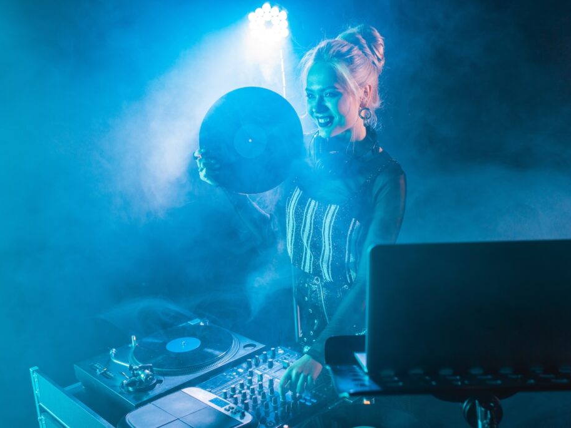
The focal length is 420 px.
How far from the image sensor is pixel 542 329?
0.74m

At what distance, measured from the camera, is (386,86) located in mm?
2389

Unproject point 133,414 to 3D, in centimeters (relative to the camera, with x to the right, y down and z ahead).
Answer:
(-45, 59, 124)

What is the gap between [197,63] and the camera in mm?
2419

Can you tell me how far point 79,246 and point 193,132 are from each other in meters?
0.89

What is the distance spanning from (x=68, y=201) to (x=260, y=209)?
3.06 feet

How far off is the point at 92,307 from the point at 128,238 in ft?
1.30

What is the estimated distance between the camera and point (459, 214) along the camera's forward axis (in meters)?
2.35

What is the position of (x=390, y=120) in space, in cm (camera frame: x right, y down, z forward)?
(63, -56, 247)

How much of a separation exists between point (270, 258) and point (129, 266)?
32.6 inches

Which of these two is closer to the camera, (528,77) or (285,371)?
(285,371)

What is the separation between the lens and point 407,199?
2.50 metres

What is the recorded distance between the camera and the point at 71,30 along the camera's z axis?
1.97 m

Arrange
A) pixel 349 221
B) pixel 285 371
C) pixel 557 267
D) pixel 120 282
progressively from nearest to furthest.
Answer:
pixel 557 267
pixel 285 371
pixel 349 221
pixel 120 282

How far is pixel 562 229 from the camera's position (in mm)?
2081

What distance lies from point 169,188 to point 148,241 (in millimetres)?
331

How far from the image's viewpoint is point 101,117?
6.90ft

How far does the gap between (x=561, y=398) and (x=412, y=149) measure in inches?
63.0

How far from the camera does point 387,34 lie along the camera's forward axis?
7.80 ft

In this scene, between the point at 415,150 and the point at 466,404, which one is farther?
the point at 415,150

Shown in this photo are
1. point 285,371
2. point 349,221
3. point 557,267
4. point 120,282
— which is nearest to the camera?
point 557,267

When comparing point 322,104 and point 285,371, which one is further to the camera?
point 322,104

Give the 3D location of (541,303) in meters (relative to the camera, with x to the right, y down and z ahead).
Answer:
(0.45, 0.16, 0.73)
